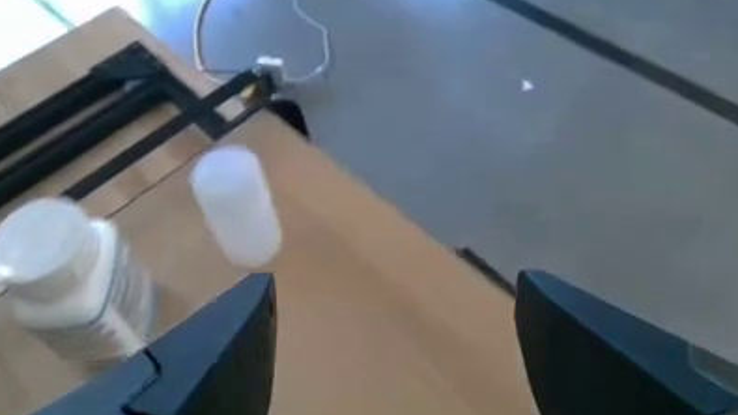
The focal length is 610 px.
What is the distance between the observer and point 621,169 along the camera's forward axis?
5.114 ft

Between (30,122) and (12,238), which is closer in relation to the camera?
(12,238)

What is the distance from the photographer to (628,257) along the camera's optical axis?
141.1cm

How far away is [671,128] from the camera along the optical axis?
1.628 metres

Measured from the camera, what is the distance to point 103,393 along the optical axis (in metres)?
0.063

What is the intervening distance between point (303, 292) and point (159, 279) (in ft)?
0.253

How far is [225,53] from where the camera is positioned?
191.2 cm

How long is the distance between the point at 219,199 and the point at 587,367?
0.214 metres

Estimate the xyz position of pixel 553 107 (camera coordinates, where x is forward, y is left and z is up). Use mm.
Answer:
(1696, -514, 280)

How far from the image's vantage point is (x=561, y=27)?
189.0 cm

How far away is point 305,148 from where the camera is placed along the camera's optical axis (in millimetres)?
359

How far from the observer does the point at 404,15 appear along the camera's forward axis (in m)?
1.966

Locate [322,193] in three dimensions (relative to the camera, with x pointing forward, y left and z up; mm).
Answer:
(339, 26, 8)

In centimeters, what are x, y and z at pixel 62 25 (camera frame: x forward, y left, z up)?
(212.9, 111.5, 66.3)

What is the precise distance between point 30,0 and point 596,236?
2169 mm

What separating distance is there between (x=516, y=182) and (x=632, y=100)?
453 mm

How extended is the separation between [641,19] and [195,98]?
1735mm

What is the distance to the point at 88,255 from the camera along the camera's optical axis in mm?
236

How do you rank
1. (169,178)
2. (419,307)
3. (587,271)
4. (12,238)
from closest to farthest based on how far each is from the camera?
(12,238), (419,307), (169,178), (587,271)

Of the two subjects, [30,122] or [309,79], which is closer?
[30,122]

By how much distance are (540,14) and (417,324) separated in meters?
1.857

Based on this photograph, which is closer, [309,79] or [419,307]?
[419,307]

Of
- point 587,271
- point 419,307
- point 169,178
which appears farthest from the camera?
point 587,271
